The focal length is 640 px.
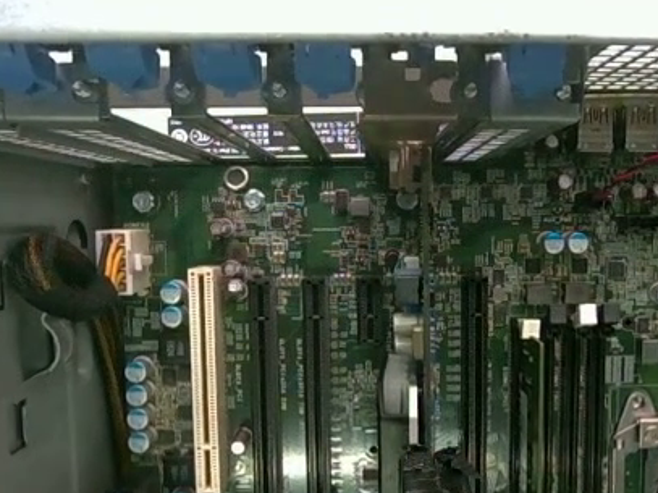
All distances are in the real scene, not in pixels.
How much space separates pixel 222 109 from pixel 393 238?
0.117 m

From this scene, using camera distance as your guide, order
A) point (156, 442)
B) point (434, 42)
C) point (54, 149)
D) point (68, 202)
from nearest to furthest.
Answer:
point (434, 42) < point (54, 149) < point (68, 202) < point (156, 442)

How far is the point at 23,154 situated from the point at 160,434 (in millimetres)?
116

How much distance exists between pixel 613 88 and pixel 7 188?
0.614 ft

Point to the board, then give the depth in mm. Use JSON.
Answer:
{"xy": [358, 225], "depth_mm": 247}

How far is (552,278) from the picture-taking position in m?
0.242

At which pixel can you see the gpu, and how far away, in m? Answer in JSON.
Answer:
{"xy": [404, 361], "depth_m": 0.188}

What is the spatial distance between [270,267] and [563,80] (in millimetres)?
146

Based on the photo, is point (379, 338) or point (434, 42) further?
point (379, 338)

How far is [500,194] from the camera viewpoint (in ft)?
0.795

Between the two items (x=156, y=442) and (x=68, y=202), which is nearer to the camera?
(x=68, y=202)

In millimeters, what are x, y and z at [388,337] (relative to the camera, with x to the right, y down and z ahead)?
(24, 35, 246)

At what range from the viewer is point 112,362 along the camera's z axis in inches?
9.82

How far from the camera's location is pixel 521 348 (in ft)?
0.793

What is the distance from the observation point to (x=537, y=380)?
0.238 metres

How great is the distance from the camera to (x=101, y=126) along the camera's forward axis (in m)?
0.151

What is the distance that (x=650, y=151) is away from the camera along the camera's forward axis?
22.4 centimetres

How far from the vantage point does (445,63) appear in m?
0.132

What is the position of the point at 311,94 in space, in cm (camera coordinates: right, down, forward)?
(-0.3, -3.2, 13.7)
